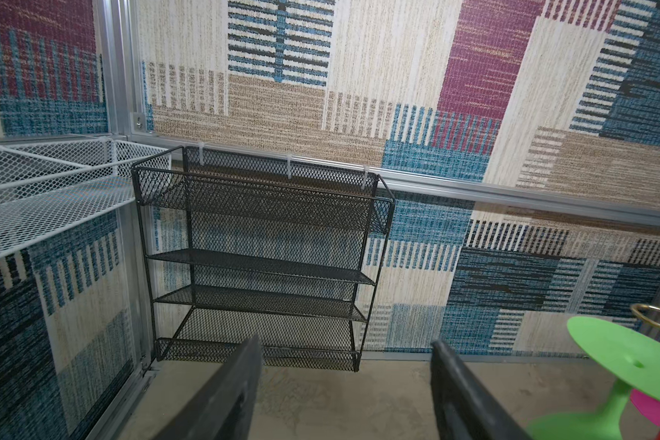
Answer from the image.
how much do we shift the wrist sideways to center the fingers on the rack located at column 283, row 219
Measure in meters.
0.086 meters left.
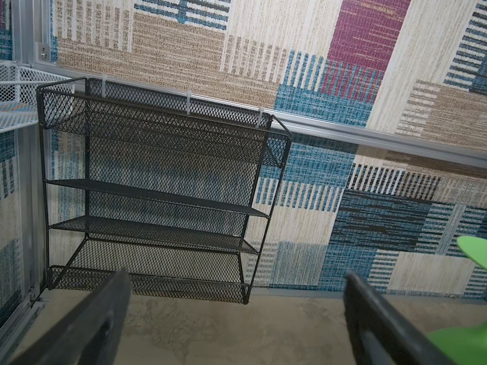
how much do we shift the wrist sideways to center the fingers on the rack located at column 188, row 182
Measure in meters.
0.103 meters left.
